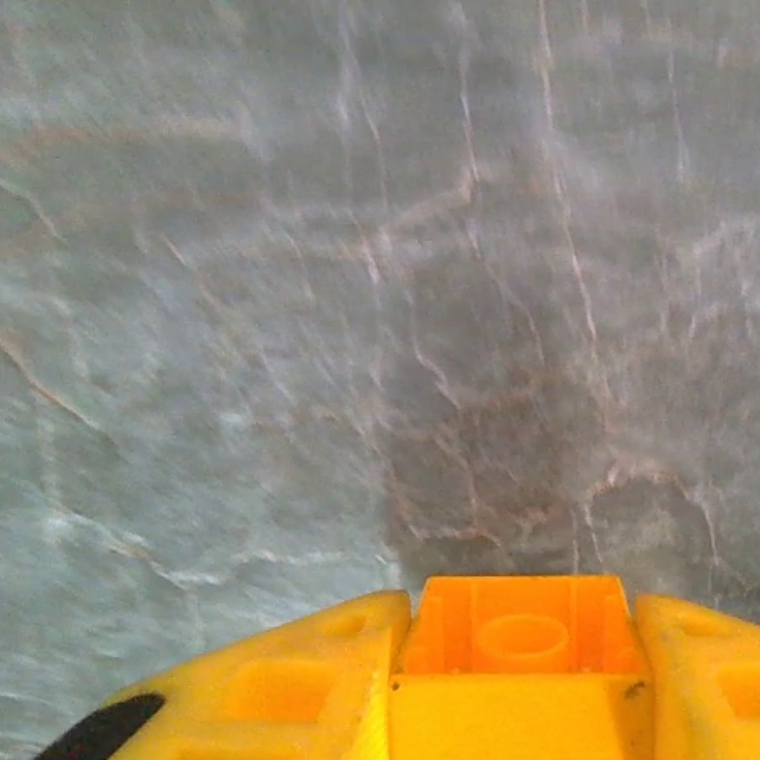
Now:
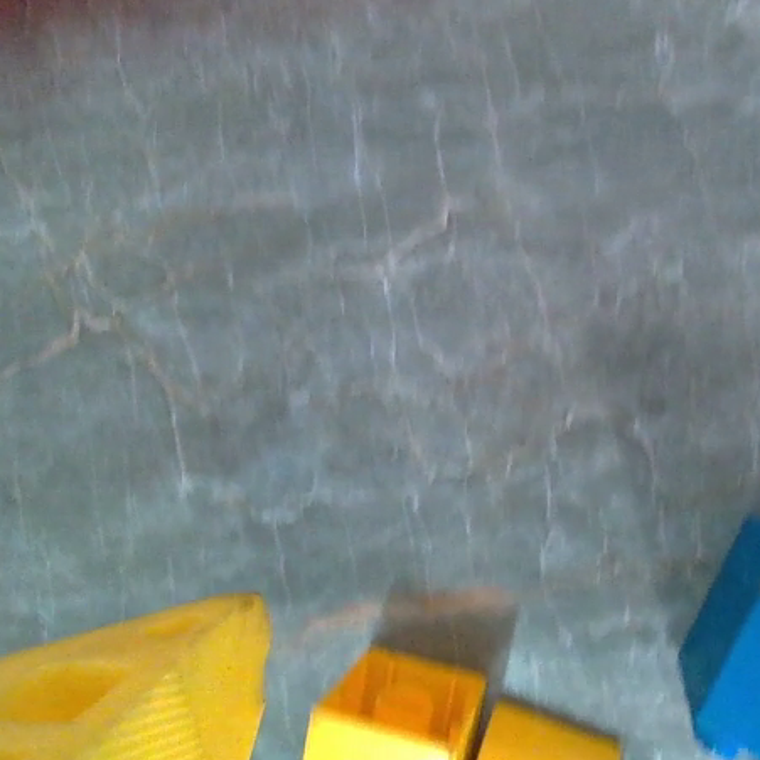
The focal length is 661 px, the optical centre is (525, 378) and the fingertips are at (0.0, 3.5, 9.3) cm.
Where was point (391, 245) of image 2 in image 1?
[387, 218]
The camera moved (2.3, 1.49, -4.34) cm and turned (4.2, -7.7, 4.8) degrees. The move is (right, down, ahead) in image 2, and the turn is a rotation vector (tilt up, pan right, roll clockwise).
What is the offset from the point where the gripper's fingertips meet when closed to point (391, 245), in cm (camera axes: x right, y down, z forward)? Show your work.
In image 1: (387, 218)
Lens distortion: small
With the camera's turn undone = (387, 218) rotated by (-4.2, 7.7, -4.8) degrees = (469, 279)
Shift in x = 469 - 391 = 78 px
Pixels from centre = 469 - 525 = -56 px
Depth = (focal length * move right - pixels from centre * move ahead) / shift = (661 * 2.3 - (-56) * (-4.34)) / 78 = (1520.3 - 243.04) / 78 = 1277.26 / 78 = 16.4 cm
Right of the camera = (x - centre x) * depth / focal length = (391 - 525) * 16.4 / 661 = -3.3 cm
Down from the camera = (y - centre y) * depth / focal length = (245 - 378) * 16.4 / 661 = -3.3 cm
Offset = (right, down, depth) - fingertips = (-3.3, -3.3, 16.4) - (0.0, 3.5, 9.3) = (-3.3, -6.8, 7.1) cm
Between the fingers? no
